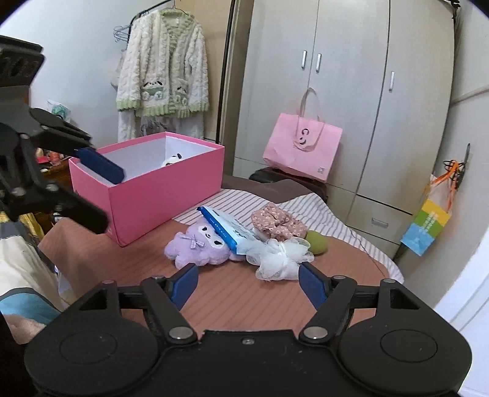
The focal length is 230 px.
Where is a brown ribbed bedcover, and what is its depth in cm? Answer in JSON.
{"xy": [128, 253], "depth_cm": 32.0}
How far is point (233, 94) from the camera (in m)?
1.29
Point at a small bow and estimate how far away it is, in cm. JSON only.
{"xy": [194, 244], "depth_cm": 30.6}
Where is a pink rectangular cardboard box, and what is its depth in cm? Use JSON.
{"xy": [159, 198], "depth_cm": 36.8}
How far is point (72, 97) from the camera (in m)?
1.04
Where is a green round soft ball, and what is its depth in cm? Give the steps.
Position in the image: (316, 241)
Endpoints: (312, 230), (321, 254)
Apparent span = √((321 - 312)² + (254 - 230)²) = 26 px
Physical span ≈ 4.4 cm
Depth = focal length × physical span / apparent span = 230 × 4.4 / 26 = 38.9 cm
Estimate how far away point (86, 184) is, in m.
0.31
